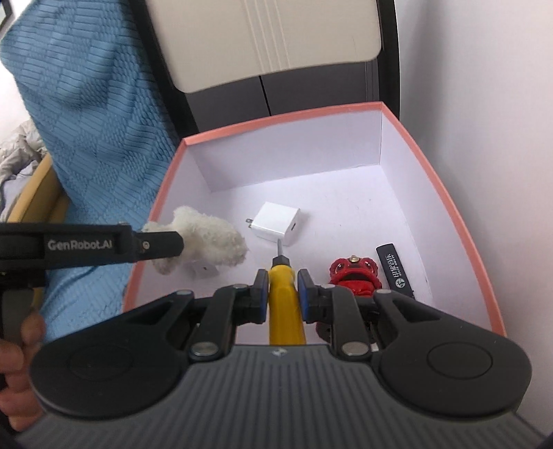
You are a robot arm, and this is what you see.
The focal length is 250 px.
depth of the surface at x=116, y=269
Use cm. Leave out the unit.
37.1
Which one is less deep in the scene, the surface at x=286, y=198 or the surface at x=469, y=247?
surface at x=469, y=247
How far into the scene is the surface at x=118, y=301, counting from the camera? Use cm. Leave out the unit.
32.4
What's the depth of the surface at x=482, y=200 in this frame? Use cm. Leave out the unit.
32.1
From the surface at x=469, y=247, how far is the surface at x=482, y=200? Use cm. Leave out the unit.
23.4
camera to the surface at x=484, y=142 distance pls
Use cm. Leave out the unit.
28.8
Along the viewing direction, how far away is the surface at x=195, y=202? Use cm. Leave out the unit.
37.2
